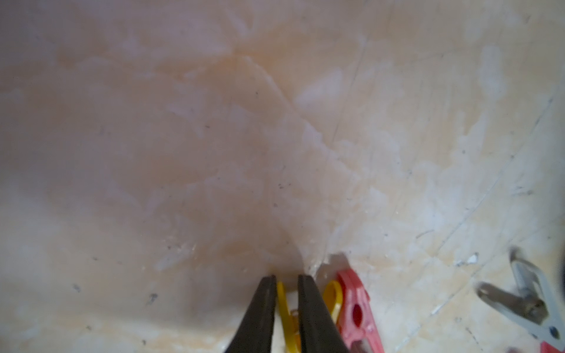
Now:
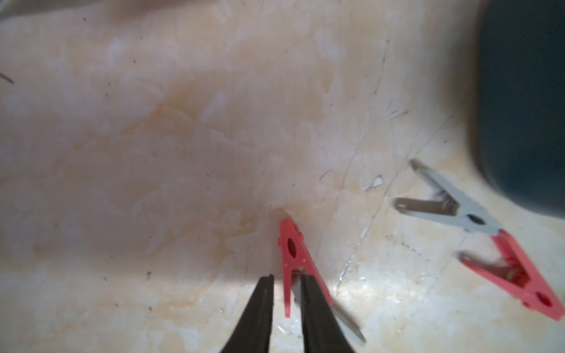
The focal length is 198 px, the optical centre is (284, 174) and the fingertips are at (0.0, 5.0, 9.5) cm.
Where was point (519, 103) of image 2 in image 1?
out of view
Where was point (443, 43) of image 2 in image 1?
out of view
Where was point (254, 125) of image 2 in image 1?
[365, 141]
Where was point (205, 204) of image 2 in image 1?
[264, 223]
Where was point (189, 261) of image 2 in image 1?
[219, 293]
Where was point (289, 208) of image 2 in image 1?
[370, 261]
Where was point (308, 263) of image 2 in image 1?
[372, 332]
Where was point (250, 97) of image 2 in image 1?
[375, 99]
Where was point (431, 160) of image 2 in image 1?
[529, 253]
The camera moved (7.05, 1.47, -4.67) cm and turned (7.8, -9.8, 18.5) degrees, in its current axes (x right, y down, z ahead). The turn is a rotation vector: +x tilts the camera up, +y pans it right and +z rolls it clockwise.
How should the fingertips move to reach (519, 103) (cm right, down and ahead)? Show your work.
In image 1: out of view, so can't triangulate
Estimated depth ≈ 9.8 cm
Right of the camera ≈ 11.7 cm
Down from the camera ≈ -3.3 cm
From the fingertips = (right, down, depth) − fingertips = (11.7, -3.3, 9.8) − (0.0, 5.0, 9.5) = (11.7, -8.3, 0.3) cm
Between the fingers? no
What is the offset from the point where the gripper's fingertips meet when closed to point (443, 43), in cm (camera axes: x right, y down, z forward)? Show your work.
In image 1: out of view, so can't triangulate
Estimated depth ≈ 13.3 cm
Right of the camera ≈ 10.7 cm
Down from the camera ≈ -8.3 cm
From the fingertips = (right, down, depth) − fingertips = (10.7, -8.3, 13.3) − (0.0, 5.0, 9.5) = (10.7, -13.3, 3.8) cm
Between the fingers? no
